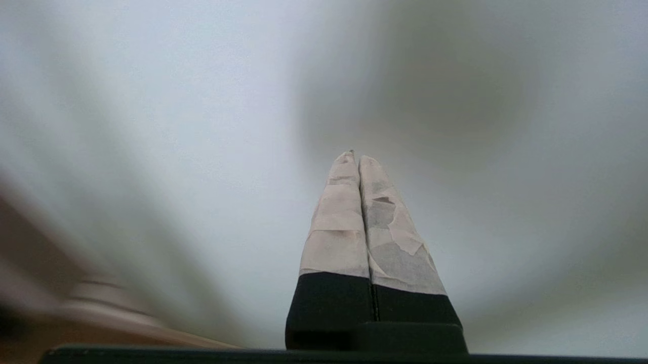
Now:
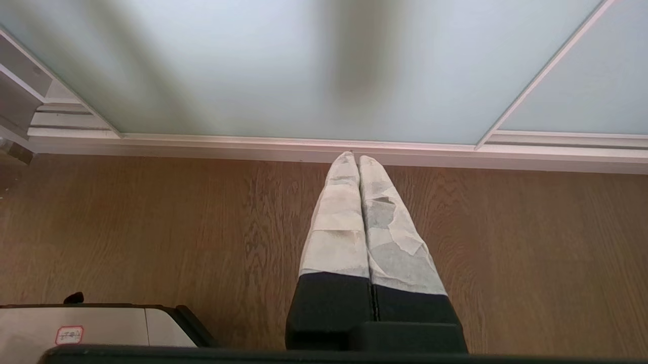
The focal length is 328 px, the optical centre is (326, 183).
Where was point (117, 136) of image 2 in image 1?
[163, 327]
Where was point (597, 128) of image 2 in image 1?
out of view
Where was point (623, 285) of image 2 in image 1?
out of view
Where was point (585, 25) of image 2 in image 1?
out of view
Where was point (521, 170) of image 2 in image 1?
out of view
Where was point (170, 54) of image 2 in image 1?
[244, 310]
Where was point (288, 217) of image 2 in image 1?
out of view
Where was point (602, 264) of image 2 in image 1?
out of view
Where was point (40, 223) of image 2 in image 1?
out of view
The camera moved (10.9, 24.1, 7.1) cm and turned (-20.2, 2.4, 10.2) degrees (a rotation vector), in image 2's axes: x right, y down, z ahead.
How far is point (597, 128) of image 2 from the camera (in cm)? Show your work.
Match in image 1: out of view, so can't triangulate
Depth ≈ 72.2 cm
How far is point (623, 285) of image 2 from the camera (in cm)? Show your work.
Match in image 1: out of view, so can't triangulate
Depth ≈ 75.7 cm
